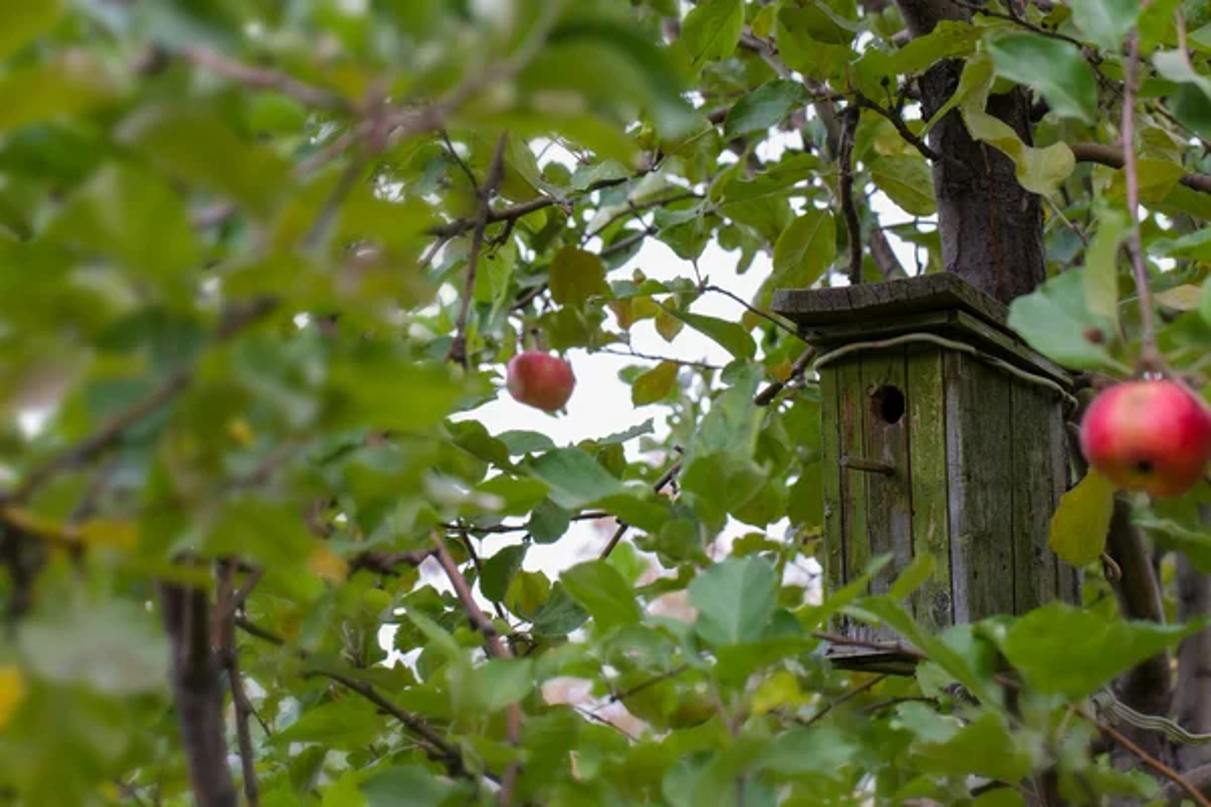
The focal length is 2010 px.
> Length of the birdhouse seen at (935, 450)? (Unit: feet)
Around 0.9 feet
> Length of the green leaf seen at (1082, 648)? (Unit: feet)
Around 0.3 feet
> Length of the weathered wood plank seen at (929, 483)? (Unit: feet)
Around 0.7 feet
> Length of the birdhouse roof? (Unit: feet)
Around 0.7 feet
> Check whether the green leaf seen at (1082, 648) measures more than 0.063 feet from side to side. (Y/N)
Y
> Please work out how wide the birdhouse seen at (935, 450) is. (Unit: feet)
Around 0.6 feet
